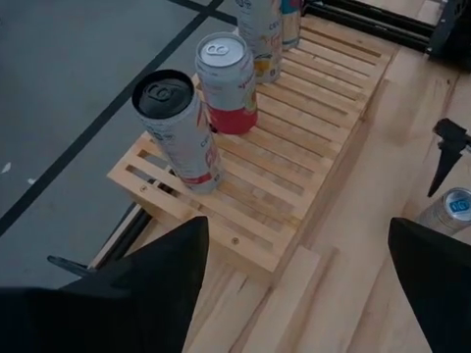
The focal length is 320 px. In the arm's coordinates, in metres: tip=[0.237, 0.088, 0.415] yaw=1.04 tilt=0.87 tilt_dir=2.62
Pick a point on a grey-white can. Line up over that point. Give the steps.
Grey-white can: at (454, 212)
Where the gripper would land: (287, 333)
Gap right in the picture ≈ 0.224 m
Gap up in the picture ≈ 0.135 m
Picture right, in the arm's axes = (cos(yaw), sin(yaw)) = (cos(1.04), sin(1.04)) = (0.506, 0.862)
Picture up, in the arm's axes = (-sin(yaw), cos(yaw)) = (-0.862, 0.506)
Move = gap right × picture right + gap up × picture up = 0.224 × (0.506, 0.862) + 0.135 × (-0.862, 0.506) = (-0.003, 0.261) m
New position = tip + move = (0.237, 0.088) + (-0.003, 0.261) = (0.234, 0.349) m
Length of the move = √((-0.003)² + 0.261²) = 0.261 m
Lined up already (within 0.02 m)? 0.261 ≥ 0.02, so no
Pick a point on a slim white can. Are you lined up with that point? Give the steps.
Slim white can: at (265, 19)
Where the gripper would land: (287, 333)
Gap right in the picture ≈ -0.023 m
Gap up in the picture ≈ 0.318 m
Picture right, in the arm's axes = (cos(yaw), sin(yaw)) = (cos(1.04), sin(1.04)) = (0.506, 0.862)
Picture up, in the arm's axes = (-sin(yaw), cos(yaw)) = (-0.862, 0.506)
Move = gap right × picture right + gap up × picture up = -0.023 × (0.506, 0.862) + 0.318 × (-0.862, 0.506) = (-0.286, 0.141) m
New position = tip + move = (0.237, 0.088) + (-0.286, 0.141) = (-0.049, 0.229) m
Length of the move = √((-0.286)² + 0.141²) = 0.319 m
Lined up (within 0.02 m)? 0.319 ≥ 0.02, so no
